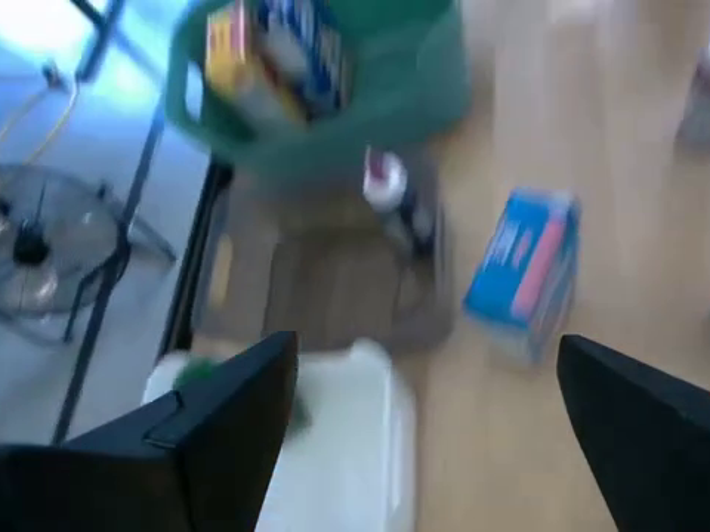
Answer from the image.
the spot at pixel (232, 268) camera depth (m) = 0.422
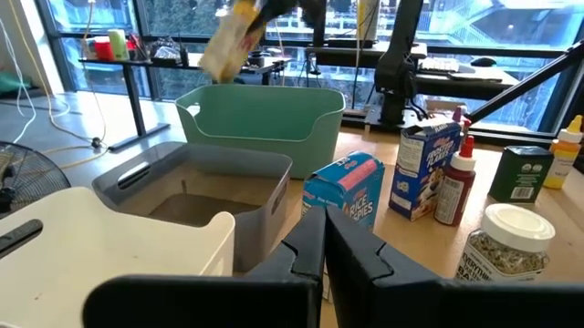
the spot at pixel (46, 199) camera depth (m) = 0.283
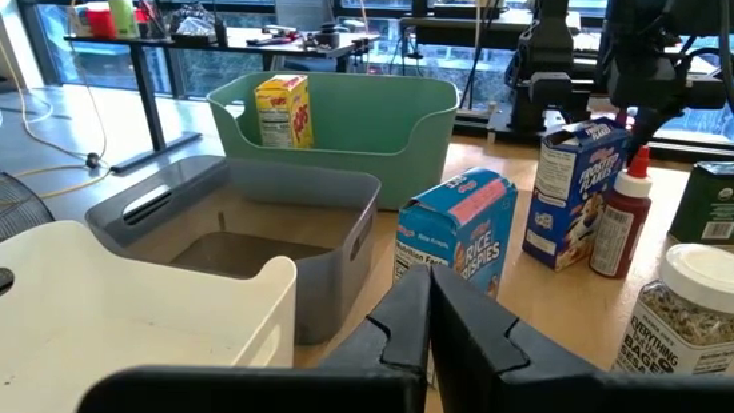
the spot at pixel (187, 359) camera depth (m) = 0.298
